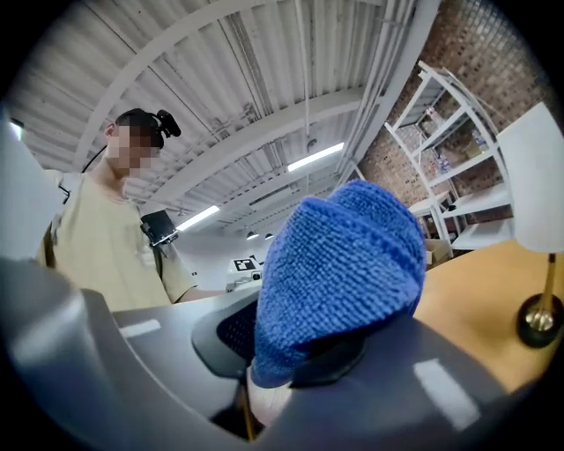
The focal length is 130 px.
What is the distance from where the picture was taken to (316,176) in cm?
413.8

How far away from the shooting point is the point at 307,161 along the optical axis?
7.892ft

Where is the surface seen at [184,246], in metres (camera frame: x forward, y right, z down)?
(3.402, -2.916, 0.777)

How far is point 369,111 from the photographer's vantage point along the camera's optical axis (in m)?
1.695

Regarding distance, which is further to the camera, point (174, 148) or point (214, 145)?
point (214, 145)

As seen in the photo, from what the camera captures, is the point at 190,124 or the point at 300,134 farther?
the point at 300,134

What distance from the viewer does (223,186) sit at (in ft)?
9.625

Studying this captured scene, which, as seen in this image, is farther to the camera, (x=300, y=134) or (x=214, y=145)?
(x=300, y=134)

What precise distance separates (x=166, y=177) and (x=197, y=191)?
80.6 centimetres

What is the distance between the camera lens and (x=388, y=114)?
159.1 centimetres

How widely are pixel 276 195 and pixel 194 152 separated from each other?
8.460 ft

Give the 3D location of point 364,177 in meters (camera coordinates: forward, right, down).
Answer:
(3.351, 2.332, -1.219)

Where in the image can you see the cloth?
(340, 269)

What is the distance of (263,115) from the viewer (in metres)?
1.717

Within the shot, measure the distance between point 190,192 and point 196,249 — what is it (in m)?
2.167

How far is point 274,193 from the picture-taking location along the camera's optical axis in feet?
12.832

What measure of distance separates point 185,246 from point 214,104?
374.2cm

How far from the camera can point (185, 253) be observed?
10.950 feet
